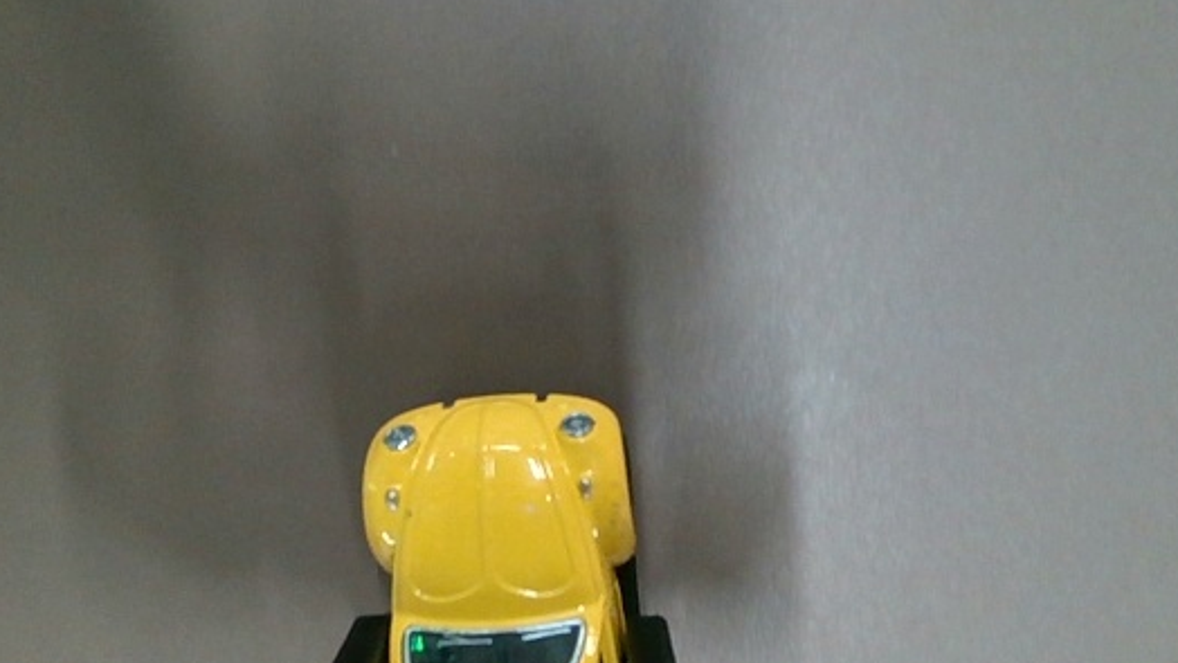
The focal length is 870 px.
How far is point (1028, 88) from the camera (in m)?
0.154
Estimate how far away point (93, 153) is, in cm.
16.4
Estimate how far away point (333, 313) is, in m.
0.164
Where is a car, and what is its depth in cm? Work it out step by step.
Pixel: (497, 495)
Edges: (392, 648), (622, 627)
Size in the image = sqrt((622 - 392)^2 + (648 - 627)^2) = 231 px
Actual size ≈ 3.7 cm
Distance from the camera = focal length * actual size / size in the image = 870 * 3.7 / 231 = 13.9 cm
